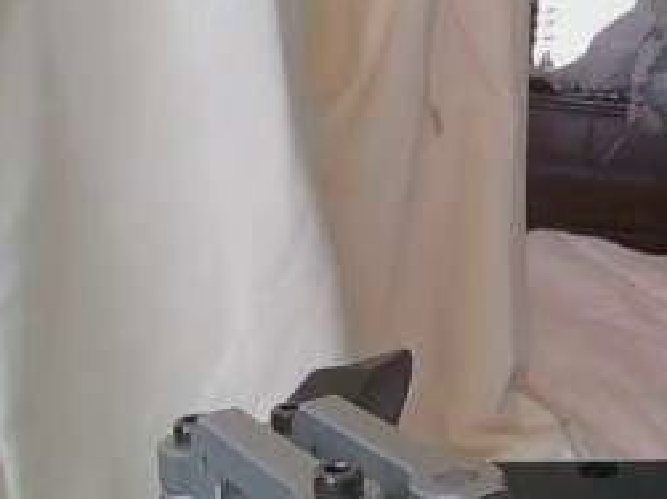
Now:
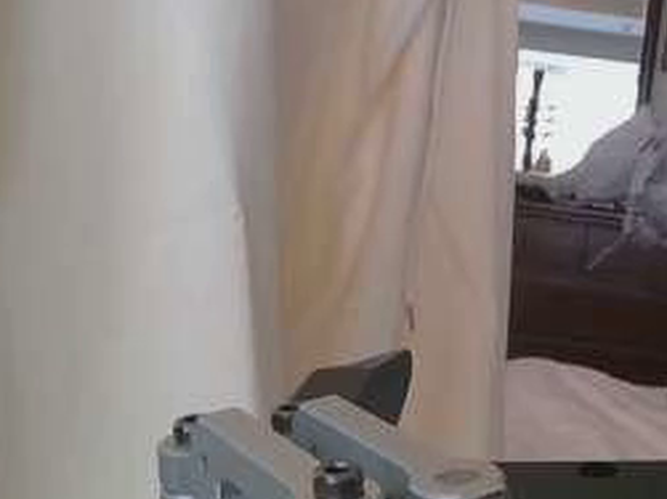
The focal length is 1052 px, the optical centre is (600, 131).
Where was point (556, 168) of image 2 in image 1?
[559, 64]
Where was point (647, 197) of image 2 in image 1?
[650, 86]
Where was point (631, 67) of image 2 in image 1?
out of view
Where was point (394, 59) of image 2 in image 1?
out of view
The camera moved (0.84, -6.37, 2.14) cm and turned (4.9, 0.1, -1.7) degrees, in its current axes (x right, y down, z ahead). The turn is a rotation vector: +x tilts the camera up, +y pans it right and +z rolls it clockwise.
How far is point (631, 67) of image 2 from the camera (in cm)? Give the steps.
Same point in image 1: out of view, so can't triangulate
Estimated depth ~ 372.3 cm
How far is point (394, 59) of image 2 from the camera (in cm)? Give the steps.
Same point in image 1: out of view, so can't triangulate
Estimated depth ~ 56.0 cm
